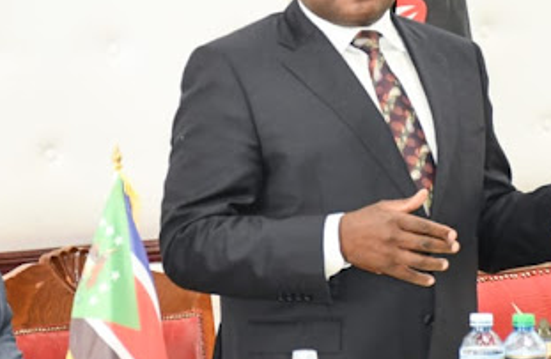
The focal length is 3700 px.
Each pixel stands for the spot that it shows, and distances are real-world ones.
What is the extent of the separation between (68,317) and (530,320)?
9.91 feet

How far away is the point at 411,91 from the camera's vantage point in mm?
6509

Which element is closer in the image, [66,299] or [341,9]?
[341,9]

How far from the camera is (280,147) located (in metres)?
6.25

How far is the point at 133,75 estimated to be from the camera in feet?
32.0

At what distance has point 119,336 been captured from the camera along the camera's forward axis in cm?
485

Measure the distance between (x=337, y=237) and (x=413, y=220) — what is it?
348 millimetres

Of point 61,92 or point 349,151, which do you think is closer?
point 349,151

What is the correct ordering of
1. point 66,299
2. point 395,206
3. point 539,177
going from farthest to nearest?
point 539,177 → point 66,299 → point 395,206

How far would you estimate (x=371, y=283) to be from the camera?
623cm

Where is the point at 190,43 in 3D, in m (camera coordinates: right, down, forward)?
(-0.23, -0.36, 9.89)

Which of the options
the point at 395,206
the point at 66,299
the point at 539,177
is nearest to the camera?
the point at 395,206

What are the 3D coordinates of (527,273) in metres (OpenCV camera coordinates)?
(0.55, 0.21, 8.14)

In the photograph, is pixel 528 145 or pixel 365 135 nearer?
pixel 365 135

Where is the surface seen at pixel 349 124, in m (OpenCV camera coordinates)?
(0.13, -0.09, 6.30)

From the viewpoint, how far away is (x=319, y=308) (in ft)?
20.2

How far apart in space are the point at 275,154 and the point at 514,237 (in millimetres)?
479

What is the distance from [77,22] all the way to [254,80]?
331 cm

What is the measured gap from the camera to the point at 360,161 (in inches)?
247

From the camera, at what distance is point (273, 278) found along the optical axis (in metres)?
5.89

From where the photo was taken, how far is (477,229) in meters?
6.52

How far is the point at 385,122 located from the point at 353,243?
784 millimetres

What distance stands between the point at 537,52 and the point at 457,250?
5072mm
